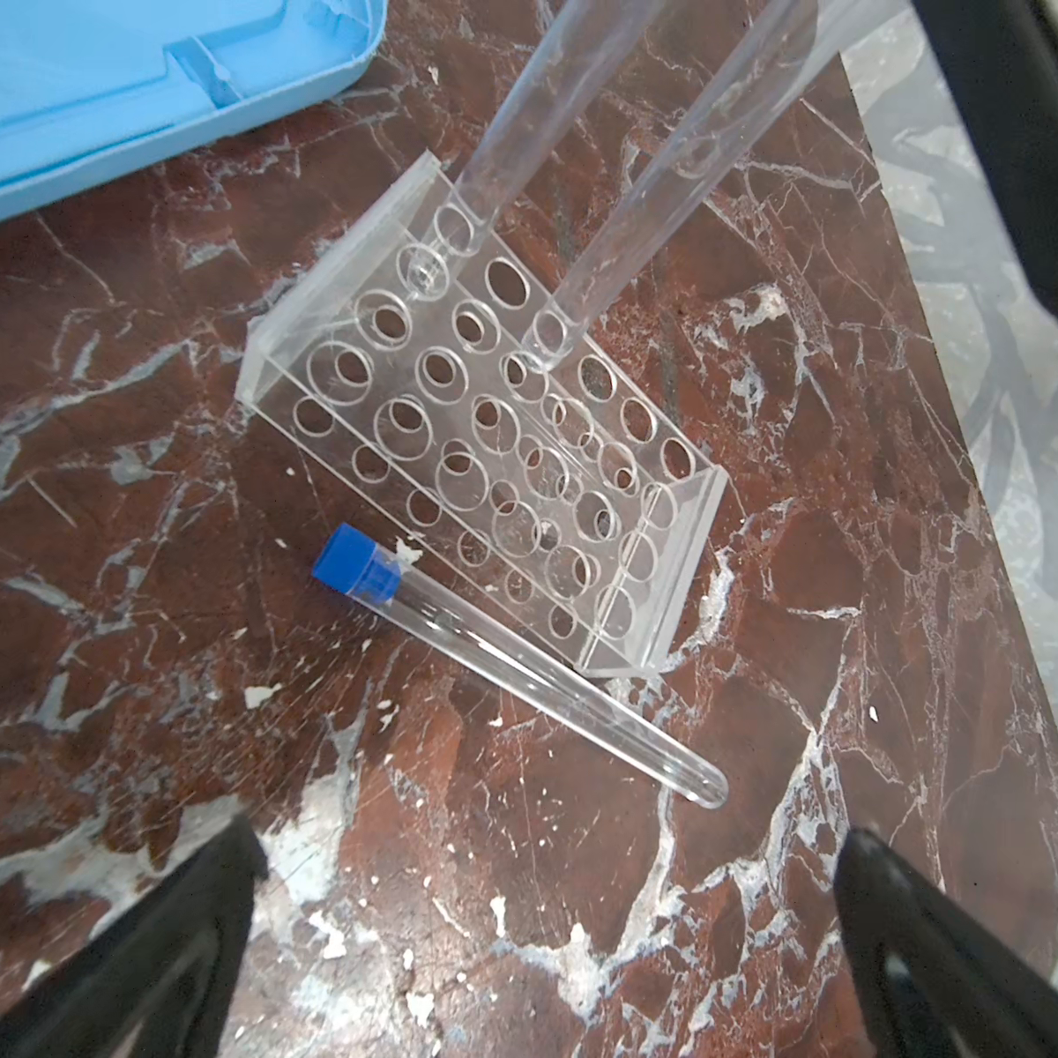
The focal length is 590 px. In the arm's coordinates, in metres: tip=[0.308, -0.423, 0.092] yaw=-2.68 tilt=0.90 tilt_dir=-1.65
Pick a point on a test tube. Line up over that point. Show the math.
Test tube: at (361, 570)
Going straight down, the gripper lands at: (374, 803)
Error right in the image ≈ -0.012 m
Error up in the image ≈ 0.055 m
Image right, in the arm's axes = (cos(yaw), sin(yaw)) = (cos(-2.68), sin(-2.68)) = (-0.895, -0.445)
Image up, in the arm's axes = (-sin(yaw), cos(yaw)) = (0.445, -0.895)
Move = error right * image right + error up * image up = -0.012 * (-0.895, -0.445) + 0.055 * (0.445, -0.895) = (0.035, -0.044) m
Goal = tip + move = (0.308, -0.423) + (0.035, -0.044) = (0.343, -0.467) m
Length of the move = sqrt(0.035^2 + (-0.044)^2) = 0.056 m
Already lined up (within 0.02 m)? 0.056 >= 0.02, so no
